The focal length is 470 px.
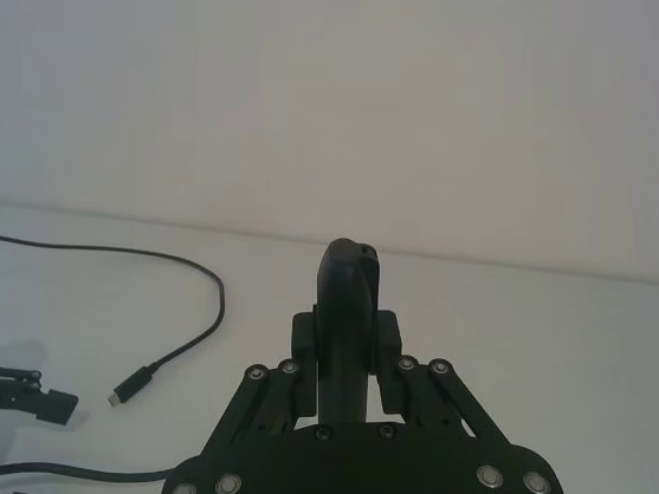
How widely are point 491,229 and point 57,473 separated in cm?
47.3

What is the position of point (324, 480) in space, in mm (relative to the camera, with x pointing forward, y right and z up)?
(100, -1, -50)

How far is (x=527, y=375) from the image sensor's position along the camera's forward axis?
357 millimetres

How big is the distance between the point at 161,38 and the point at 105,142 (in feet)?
0.533

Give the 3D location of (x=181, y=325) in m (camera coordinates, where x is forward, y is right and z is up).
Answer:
(0.389, -0.124, -0.066)

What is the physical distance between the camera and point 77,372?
338mm

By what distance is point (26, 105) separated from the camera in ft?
1.944

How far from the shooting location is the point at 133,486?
26.7 cm

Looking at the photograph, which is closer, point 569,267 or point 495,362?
point 495,362

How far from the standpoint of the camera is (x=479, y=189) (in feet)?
1.737

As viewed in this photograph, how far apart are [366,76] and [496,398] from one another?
0.343m

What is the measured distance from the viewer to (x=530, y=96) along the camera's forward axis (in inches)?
18.60

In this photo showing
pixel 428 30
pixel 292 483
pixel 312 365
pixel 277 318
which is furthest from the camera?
pixel 428 30

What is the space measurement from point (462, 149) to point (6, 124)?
1.938 feet

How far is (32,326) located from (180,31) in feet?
1.122

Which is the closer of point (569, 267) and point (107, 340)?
point (107, 340)

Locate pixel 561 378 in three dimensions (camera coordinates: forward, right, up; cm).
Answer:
(35.6, 17.7, -10.1)

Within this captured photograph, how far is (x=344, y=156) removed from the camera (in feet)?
1.782

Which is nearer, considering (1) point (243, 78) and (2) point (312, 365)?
(2) point (312, 365)

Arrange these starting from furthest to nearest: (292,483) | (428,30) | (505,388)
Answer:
(428,30) > (505,388) > (292,483)

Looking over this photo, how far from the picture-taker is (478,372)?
0.357 meters

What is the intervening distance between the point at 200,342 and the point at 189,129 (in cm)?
30.2

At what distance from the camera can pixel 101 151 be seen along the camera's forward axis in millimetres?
605
